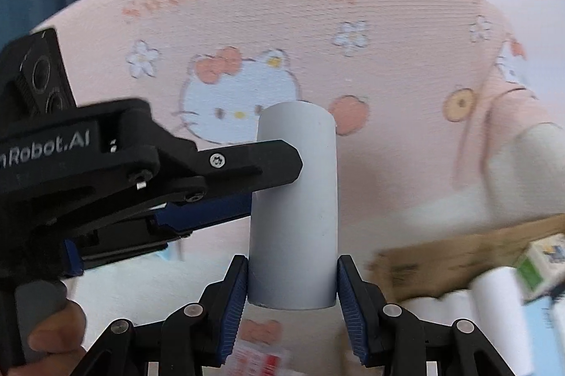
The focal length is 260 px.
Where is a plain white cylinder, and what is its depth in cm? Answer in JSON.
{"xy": [294, 205], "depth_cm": 11.7}
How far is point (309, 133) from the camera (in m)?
0.128
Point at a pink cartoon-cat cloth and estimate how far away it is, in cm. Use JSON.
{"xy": [329, 59], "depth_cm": 33.8}
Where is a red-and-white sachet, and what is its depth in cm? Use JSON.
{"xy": [258, 371], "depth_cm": 27.0}
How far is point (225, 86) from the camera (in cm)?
33.5
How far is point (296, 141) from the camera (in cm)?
12.5
